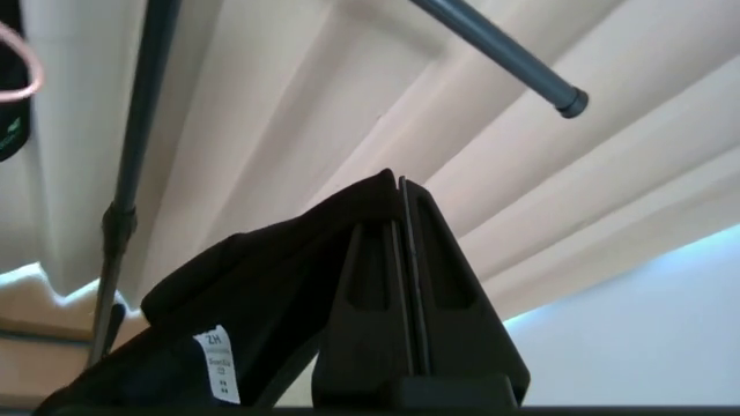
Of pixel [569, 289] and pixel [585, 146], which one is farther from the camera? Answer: pixel [569, 289]
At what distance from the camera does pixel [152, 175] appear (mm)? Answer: 675
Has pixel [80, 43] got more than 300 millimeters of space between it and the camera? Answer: yep
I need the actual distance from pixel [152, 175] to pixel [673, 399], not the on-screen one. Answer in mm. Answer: 1122
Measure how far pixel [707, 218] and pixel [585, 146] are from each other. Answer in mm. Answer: 410
